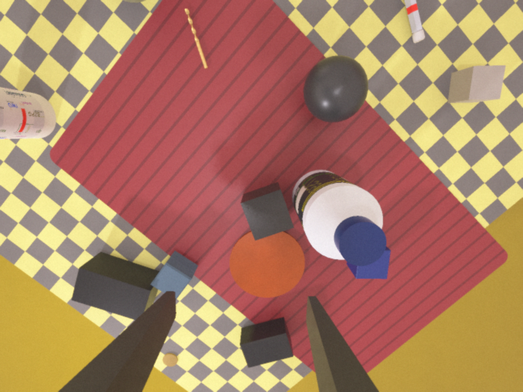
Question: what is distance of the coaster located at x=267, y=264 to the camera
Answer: 31 centimeters.

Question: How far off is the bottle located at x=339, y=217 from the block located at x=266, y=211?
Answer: 9 centimeters.

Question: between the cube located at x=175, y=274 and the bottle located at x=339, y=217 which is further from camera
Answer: The cube.

